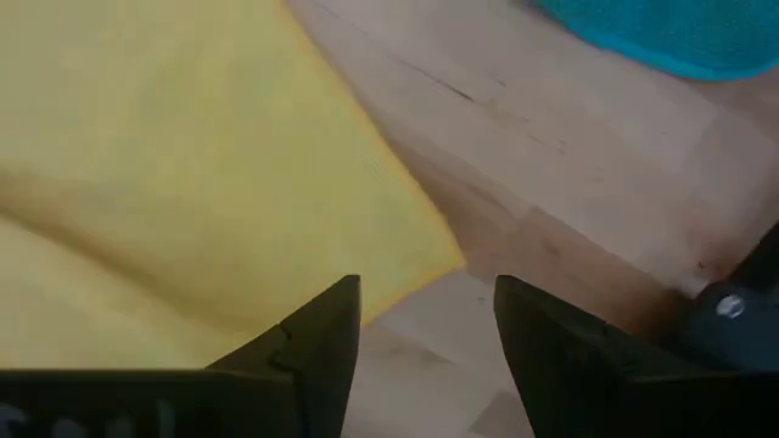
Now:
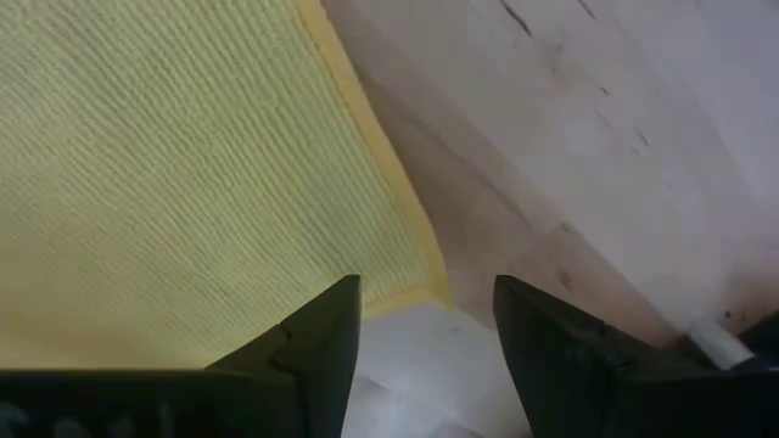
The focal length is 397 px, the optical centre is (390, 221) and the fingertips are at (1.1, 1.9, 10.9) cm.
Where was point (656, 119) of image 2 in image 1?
[571, 132]
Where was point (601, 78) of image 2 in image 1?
[526, 115]
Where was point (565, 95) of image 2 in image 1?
[505, 128]
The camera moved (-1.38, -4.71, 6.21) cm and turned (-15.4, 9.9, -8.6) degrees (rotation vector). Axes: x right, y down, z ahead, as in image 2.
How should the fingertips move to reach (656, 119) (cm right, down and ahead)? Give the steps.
In image 1: (571, 132)
Lens distortion: small
With the camera's turn undone = (571, 132) rotated by (15.4, -9.9, 8.6) degrees = (525, 45)
Disparity in x = 525 − 656 = -131 px
Pixels from centre = 525 − 390 = 135 px
Depth = (focal length × move right − pixels from centre × move ahead) / disparity = (397 × (-1.38) − 135 × 6.21) / (-131) = (-547.86 − 838.35) / (-131) = -1386.21 / (-131) = 10.6 cm
Right of the camera = (x − centre x) × depth / focal length = (656 − 390) × 10.6 / 397 = 7.1 cm
Down from the camera = (y − centre y) × depth / focal length = (119 − 221) × 10.6 / 397 = -2.7 cm
Offset = (right, down, depth) − fingertips = (7.1, -2.7, 10.6) − (1.1, 1.9, 10.9) = (6.0, -4.6, -0.3) cm
Is that point where the fingertips would close? no
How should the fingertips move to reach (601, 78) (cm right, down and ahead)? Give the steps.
In image 1: (526, 115)
Lens distortion: small
With the camera's turn undone = (526, 115) rotated by (15.4, -9.9, 8.6) degrees = (486, 16)
Disparity in x = 486 − 601 = -115 px
Pixels from centre = 486 − 390 = 96 px
Depth = (focal length × move right − pixels from centre × move ahead) / disparity = (397 × (-1.38) − 96 × 6.21) / (-115) = (-547.86 − 596.16) / (-115) = -1144.02 / (-115) = 9.9 cm
Right of the camera = (x − centre x) × depth / focal length = (601 − 390) × 9.9 / 397 = 5.3 cm
Down from the camera = (y − centre y) × depth / focal length = (78 − 221) × 9.9 / 397 = -3.6 cm
Offset = (right, down, depth) − fingertips = (5.3, -3.6, 9.9) − (1.1, 1.9, 10.9) = (4.2, -5.5, -1.0) cm
Is that point where the fingertips would close? no
